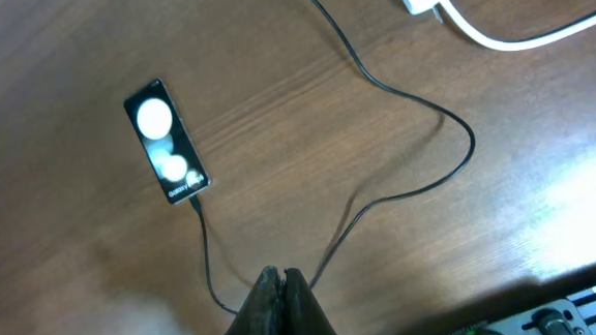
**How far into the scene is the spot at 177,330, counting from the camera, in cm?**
47.8

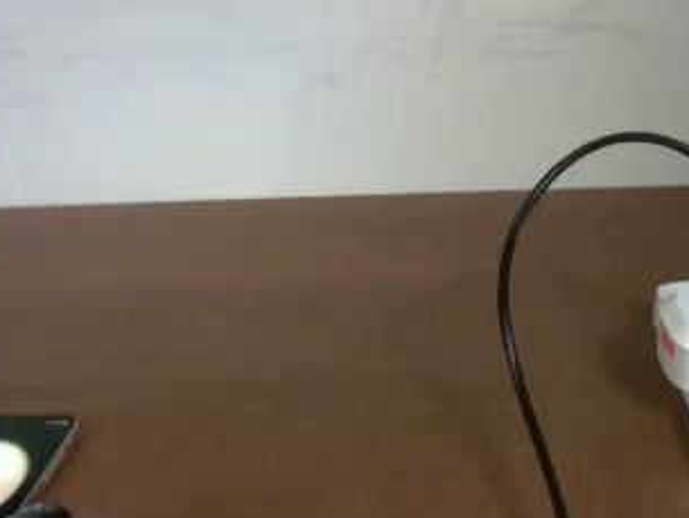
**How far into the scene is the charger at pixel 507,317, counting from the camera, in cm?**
31.7

